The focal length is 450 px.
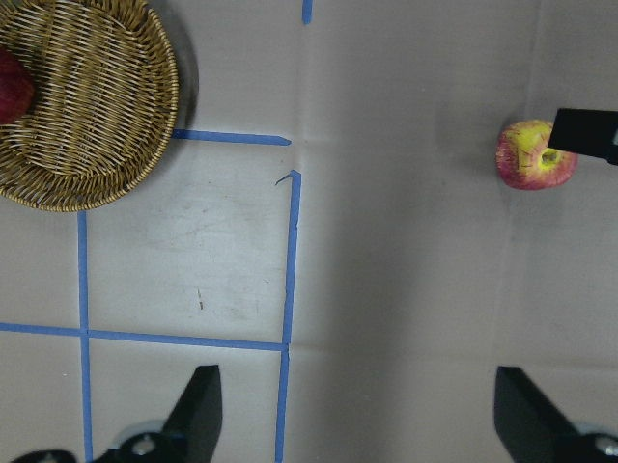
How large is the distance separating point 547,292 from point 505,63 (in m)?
0.257

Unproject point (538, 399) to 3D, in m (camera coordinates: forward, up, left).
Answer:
(0.120, -0.045, -0.059)

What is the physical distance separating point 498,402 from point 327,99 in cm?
38.1

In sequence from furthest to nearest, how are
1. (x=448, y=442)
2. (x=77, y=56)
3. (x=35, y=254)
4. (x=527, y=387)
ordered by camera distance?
(x=448, y=442) > (x=35, y=254) > (x=77, y=56) > (x=527, y=387)

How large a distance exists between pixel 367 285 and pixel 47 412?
0.419 m

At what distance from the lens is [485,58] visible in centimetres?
45.5

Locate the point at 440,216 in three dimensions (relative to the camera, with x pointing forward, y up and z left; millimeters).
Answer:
(491, 17, -134)

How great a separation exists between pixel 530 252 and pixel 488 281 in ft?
0.183

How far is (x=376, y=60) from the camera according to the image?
457 mm

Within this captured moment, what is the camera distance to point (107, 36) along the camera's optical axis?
45.1 cm

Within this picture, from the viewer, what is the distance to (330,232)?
1.629 feet

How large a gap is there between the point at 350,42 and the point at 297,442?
0.461m

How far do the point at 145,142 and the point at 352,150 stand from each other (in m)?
0.215

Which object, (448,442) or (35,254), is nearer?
(35,254)

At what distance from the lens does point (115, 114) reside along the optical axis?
46.6cm

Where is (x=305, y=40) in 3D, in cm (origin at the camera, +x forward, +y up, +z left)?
(45.4, 19.3, 1.2)

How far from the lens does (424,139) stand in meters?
0.474

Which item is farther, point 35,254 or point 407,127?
point 35,254

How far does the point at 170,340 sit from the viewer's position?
0.523 m

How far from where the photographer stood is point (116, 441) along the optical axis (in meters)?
0.555

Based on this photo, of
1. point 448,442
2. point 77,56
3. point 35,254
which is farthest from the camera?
point 448,442

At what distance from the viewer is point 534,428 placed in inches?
4.52
